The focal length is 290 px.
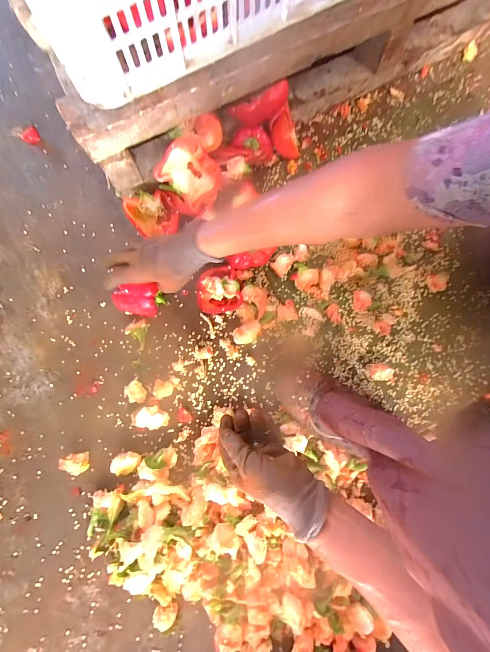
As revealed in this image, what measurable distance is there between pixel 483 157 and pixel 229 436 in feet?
1.113

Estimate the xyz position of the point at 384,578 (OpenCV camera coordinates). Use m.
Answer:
(0.124, 0.224, 0.255)

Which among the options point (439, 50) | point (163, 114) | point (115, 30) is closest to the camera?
point (115, 30)

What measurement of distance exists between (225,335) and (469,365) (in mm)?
429

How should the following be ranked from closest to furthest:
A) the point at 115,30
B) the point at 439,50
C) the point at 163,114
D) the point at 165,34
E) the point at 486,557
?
1. the point at 486,557
2. the point at 115,30
3. the point at 165,34
4. the point at 163,114
5. the point at 439,50

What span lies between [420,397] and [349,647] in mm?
378

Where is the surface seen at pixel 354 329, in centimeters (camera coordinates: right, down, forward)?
(19.3, 0.7, 50.6)

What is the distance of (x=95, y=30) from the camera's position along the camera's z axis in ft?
1.060

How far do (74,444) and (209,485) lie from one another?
23.7 centimetres

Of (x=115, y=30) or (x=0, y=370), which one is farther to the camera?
(x=0, y=370)

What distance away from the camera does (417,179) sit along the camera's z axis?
0.213 metres

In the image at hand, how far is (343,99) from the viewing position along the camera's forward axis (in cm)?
57.4

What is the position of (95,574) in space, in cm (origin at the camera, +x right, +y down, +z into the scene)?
(-23.0, 38.4, 44.4)

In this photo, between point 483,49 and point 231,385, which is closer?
point 231,385

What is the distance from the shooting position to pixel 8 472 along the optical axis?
0.471m

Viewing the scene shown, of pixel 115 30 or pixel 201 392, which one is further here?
pixel 201 392

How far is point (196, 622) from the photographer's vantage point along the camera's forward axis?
43.5 cm

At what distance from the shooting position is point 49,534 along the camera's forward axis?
1.499ft

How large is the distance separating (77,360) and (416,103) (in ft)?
2.716

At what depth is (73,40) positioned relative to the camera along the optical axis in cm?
33.8

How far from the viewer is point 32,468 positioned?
18.55 inches

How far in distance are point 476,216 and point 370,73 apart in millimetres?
539

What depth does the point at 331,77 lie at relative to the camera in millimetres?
525
